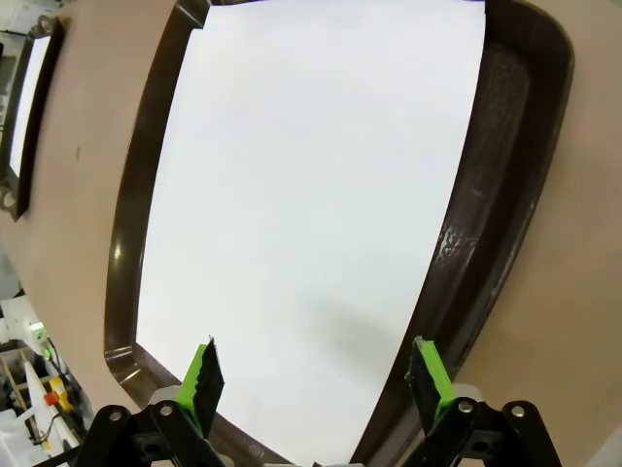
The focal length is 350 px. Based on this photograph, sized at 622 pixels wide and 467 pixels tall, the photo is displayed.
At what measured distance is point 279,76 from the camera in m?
0.206

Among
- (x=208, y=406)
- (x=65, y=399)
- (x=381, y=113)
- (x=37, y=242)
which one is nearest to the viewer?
(x=208, y=406)

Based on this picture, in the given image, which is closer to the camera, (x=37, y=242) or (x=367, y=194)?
(x=367, y=194)

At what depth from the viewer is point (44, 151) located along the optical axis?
17.81 inches

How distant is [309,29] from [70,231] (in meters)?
0.404

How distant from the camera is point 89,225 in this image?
36.3 cm

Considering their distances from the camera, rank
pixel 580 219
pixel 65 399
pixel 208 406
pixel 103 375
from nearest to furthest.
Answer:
pixel 208 406 → pixel 580 219 → pixel 103 375 → pixel 65 399

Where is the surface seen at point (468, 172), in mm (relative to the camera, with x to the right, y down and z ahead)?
(77, -35, 159)

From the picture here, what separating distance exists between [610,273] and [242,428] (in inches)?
10.73

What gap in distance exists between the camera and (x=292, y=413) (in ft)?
0.734

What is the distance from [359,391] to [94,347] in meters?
0.374

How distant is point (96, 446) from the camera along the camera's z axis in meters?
0.067

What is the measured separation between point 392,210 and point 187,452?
5.82 inches

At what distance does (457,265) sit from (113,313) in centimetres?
31.0

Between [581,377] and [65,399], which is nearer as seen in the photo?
[581,377]

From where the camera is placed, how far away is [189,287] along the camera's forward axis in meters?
0.264

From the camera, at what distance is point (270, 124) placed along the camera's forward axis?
21.2 centimetres

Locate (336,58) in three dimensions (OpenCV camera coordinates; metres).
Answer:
(0.014, -0.108, 0.186)

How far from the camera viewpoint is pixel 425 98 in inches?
6.48

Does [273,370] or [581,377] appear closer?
[581,377]

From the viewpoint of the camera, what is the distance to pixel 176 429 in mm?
77

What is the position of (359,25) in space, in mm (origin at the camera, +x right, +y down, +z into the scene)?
(26, -126, 175)
